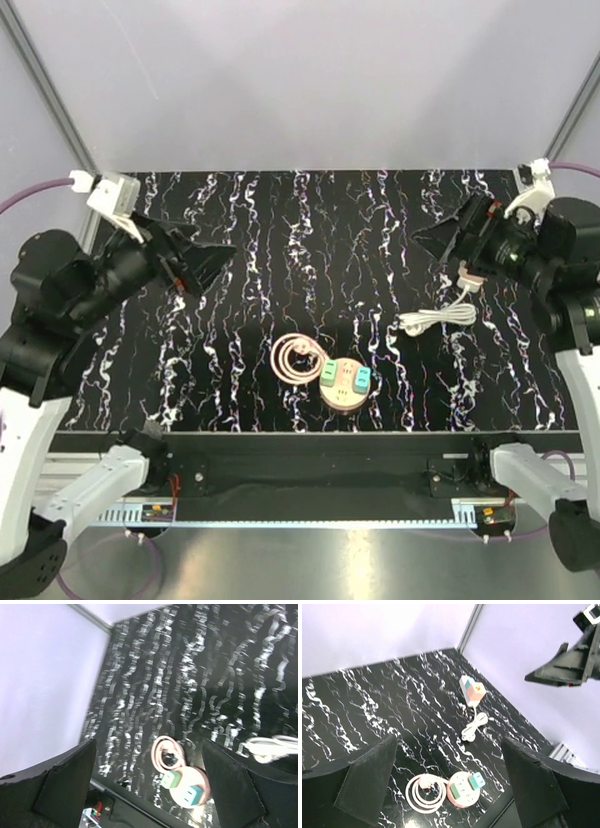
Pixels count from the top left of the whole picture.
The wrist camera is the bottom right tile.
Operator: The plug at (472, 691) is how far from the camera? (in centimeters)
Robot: 75
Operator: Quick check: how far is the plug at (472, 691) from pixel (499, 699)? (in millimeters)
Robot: 209
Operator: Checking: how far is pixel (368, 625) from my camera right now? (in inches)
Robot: 25
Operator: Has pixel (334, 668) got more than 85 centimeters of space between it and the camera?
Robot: no
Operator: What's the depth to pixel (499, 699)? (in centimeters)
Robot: 89
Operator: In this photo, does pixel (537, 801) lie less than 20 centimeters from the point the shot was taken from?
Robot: yes
